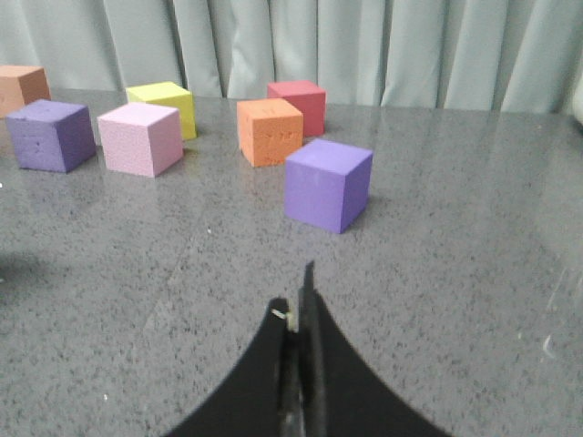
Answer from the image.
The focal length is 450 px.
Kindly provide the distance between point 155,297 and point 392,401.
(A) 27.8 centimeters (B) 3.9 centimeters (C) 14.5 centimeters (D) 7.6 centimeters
(A)
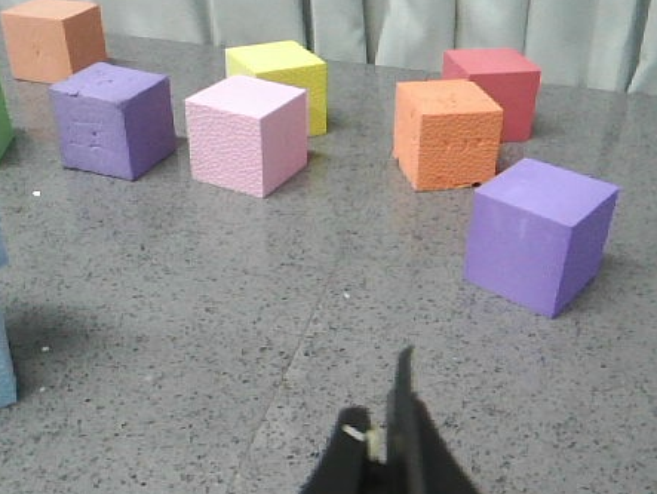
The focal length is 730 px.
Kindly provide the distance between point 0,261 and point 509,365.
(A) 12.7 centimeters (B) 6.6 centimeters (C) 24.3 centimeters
(C)
